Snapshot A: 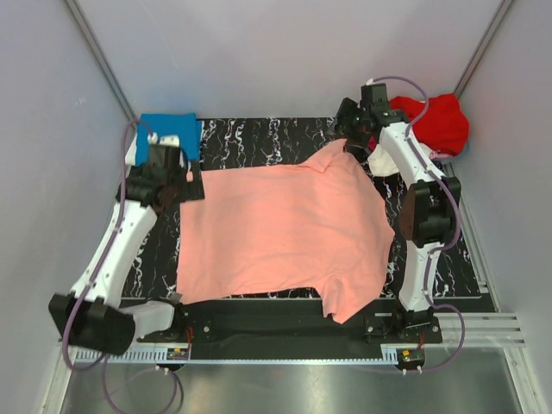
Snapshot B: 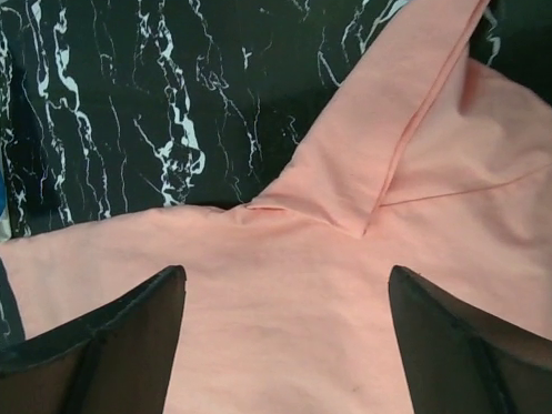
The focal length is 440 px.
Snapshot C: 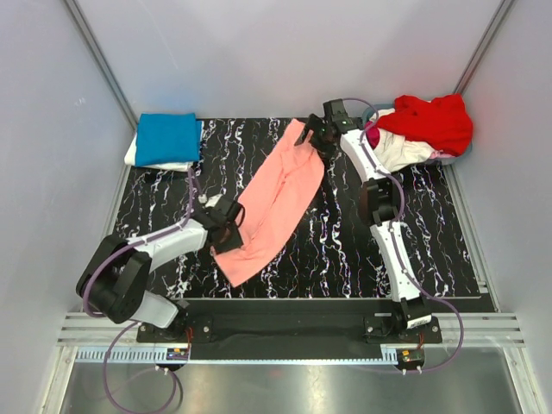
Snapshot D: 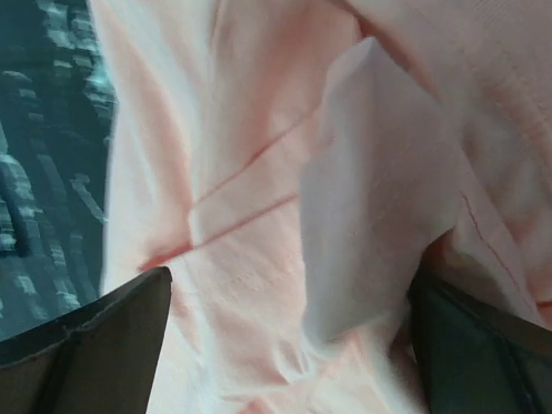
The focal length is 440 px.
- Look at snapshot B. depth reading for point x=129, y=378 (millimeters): 99
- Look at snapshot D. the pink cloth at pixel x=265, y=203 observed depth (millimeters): 151
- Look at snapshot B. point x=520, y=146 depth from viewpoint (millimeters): 248
